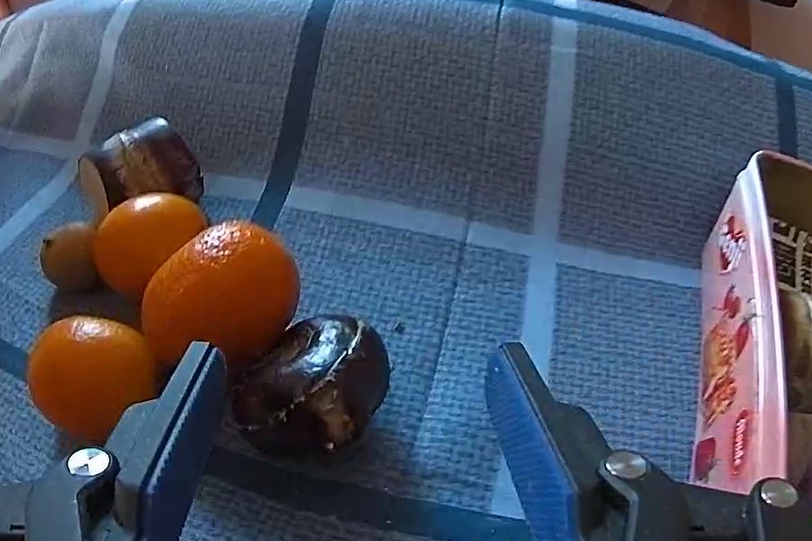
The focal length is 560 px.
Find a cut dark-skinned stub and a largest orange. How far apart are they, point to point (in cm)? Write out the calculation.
Cut dark-skinned stub: pixel (143, 160), depth ≈ 19.2 cm
Largest orange: pixel (220, 292), depth ≈ 14.1 cm
Difference in the image plane ≈ 5.7 cm
Depth difference = 19.2 − 14.1 = 5.1 cm
Distance = √(difference in the image plane² + depth difference²) = √(5.7² + 5.1²) = 7.6 cm
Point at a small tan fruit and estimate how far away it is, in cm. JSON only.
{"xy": [68, 256], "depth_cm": 17.7}
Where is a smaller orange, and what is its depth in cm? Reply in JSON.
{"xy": [150, 244], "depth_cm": 16.8}
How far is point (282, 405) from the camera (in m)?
0.121
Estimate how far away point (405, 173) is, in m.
0.212
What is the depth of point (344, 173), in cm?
21.5
